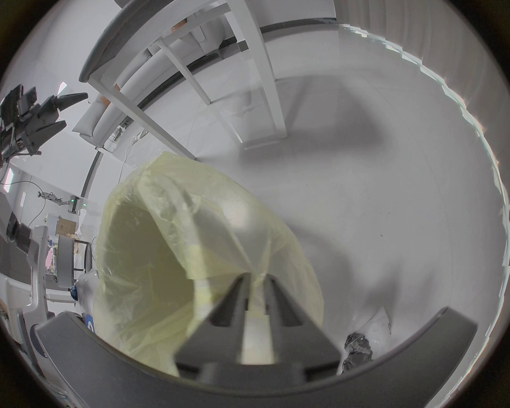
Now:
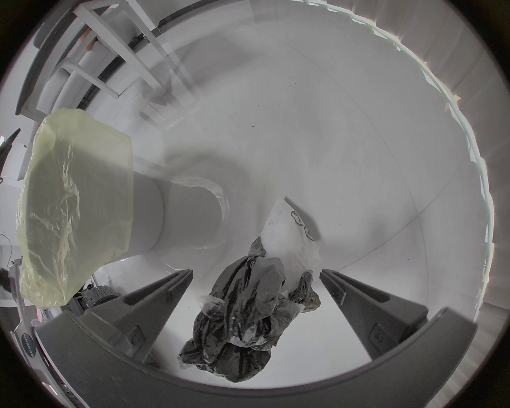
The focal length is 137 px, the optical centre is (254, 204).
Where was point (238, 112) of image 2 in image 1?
[373, 214]
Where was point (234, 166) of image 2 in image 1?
[359, 270]
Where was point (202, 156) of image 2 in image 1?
[332, 249]
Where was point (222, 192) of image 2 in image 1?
[341, 290]
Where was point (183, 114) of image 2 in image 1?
[314, 183]
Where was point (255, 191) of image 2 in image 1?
[366, 296]
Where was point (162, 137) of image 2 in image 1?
[285, 199]
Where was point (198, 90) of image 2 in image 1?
[331, 160]
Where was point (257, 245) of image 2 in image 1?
[366, 346]
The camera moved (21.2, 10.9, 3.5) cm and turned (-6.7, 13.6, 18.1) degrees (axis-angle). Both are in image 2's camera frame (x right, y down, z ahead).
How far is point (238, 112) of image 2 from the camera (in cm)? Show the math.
In image 1: (373, 214)
Lens distortion: too large to triangulate
Depth by eye ≈ 24.9 cm
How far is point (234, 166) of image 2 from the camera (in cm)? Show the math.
In image 1: (359, 270)
Lens distortion: too large to triangulate
Depth by eye ≈ 23.9 cm
